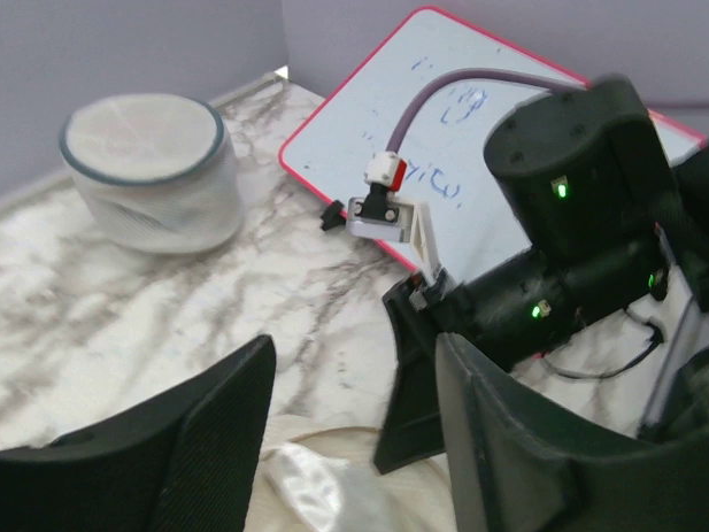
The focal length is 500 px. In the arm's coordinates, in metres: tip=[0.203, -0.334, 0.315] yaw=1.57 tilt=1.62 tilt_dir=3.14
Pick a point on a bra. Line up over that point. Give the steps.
Bra: at (313, 494)
Where the gripper would land: below the picture
Gap right in the picture ≈ -0.016 m
Gap up in the picture ≈ 0.033 m
Picture right, in the arm's axes = (cos(yaw), sin(yaw)) = (cos(1.57), sin(1.57)) = (0.001, 1.000)
Picture up, in the arm's axes = (-sin(yaw), cos(yaw)) = (-1.000, 0.001)
Move = gap right × picture right + gap up × picture up = -0.016 × (0.001, 1.000) + 0.033 × (-1.000, 0.001) = (-0.033, -0.016) m
Target = tip + move = (0.203, -0.334) + (-0.033, -0.016) = (0.170, -0.350) m
Distance to move = √((-0.033)² + (-0.016)²) = 0.037 m
Lined up already (within 0.02 m)? 0.037 ≥ 0.02, so no
